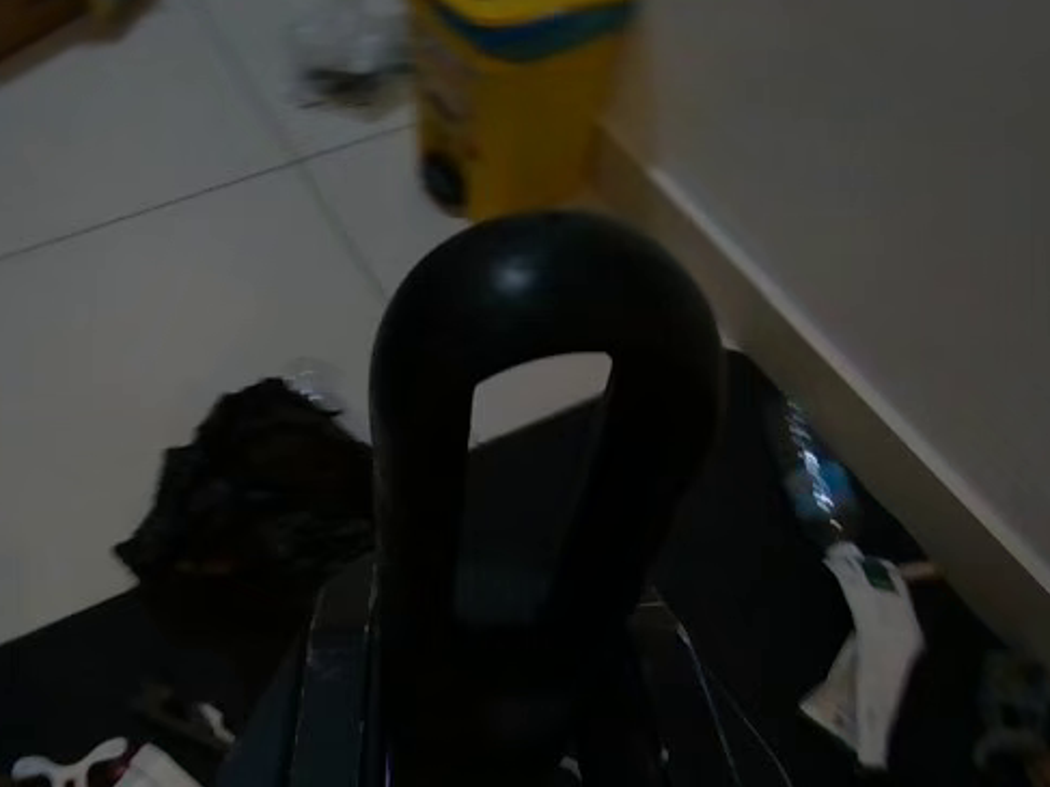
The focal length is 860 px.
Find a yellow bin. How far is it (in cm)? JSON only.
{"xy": [514, 35], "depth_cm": 82.1}
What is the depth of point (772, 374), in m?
0.895
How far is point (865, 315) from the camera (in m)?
0.776
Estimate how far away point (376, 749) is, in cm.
7.0
